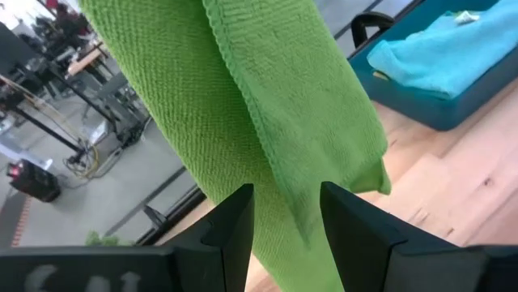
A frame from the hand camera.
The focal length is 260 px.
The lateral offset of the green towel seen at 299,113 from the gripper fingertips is 8 mm to the right.
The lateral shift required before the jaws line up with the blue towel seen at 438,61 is 224 mm to the right.
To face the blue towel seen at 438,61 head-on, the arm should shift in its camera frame up.
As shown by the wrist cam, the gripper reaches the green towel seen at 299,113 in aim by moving up.
